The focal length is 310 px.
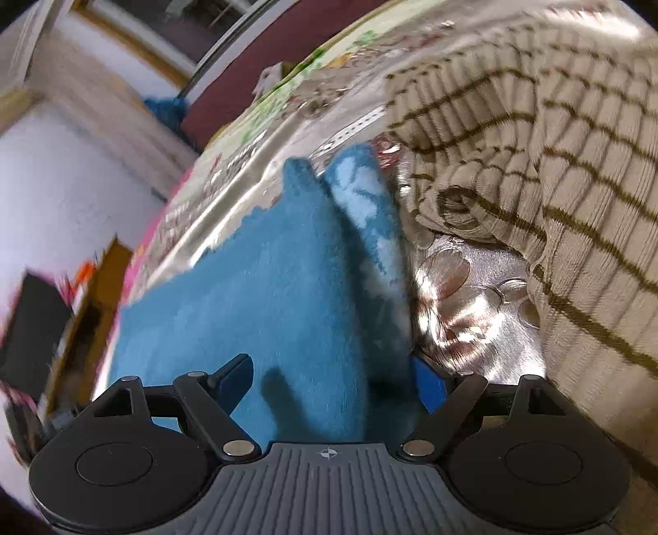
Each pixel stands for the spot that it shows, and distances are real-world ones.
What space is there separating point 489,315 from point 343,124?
314mm

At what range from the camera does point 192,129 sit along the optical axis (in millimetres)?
1803

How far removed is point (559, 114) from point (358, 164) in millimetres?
136

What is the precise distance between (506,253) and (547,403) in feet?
0.297

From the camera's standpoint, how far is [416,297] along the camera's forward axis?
163mm

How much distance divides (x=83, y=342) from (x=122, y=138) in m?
1.525

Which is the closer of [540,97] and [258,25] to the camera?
[540,97]

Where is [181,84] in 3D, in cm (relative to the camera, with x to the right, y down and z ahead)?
(-107.3, -142.7, 165.5)

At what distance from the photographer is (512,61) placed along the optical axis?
4.43 inches

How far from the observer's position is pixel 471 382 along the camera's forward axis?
0.083 m

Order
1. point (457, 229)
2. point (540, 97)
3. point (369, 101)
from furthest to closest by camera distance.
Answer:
point (369, 101) → point (457, 229) → point (540, 97)

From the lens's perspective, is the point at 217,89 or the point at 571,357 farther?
the point at 217,89

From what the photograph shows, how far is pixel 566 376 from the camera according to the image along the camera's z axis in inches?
2.93

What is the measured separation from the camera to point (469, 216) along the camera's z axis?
0.143 meters

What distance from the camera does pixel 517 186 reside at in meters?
0.121

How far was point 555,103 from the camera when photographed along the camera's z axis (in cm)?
9.4

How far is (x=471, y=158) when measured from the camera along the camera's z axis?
14.3 centimetres

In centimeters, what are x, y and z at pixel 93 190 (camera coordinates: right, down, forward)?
(-169.4, -66.7, 161.7)

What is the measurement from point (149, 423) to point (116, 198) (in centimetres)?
238.6

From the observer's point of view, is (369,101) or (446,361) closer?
(446,361)

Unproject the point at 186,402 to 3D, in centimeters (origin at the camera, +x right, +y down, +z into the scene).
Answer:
(-3.9, 3.2, 7.2)

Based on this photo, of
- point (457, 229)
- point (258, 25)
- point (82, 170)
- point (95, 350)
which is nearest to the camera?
point (457, 229)

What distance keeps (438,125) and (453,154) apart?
0.021m
